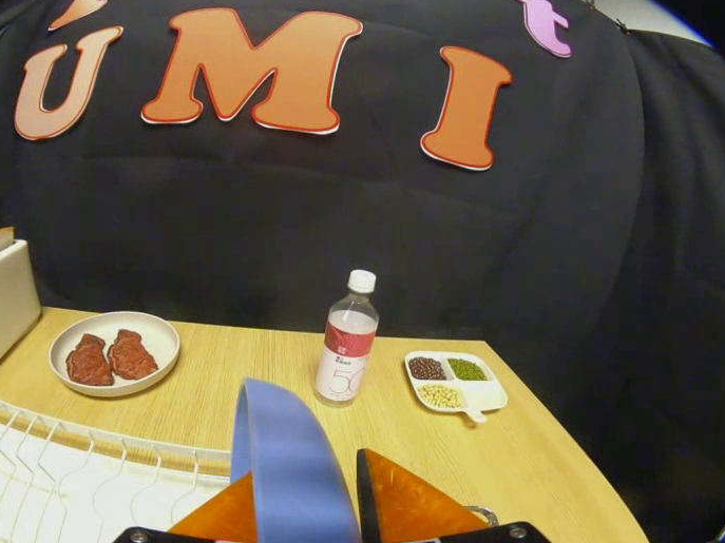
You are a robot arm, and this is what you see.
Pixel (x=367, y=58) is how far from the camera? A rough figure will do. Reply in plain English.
The camera is 494 millimetres from pixel (x=367, y=58).
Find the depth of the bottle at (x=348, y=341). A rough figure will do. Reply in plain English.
Maybe 359 millimetres.
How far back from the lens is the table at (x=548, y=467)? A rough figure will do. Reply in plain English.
It's 323 millimetres away.
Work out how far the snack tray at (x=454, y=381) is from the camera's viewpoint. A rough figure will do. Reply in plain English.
That's 467 millimetres.
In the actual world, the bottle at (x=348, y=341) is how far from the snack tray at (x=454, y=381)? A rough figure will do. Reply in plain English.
208 millimetres or so.
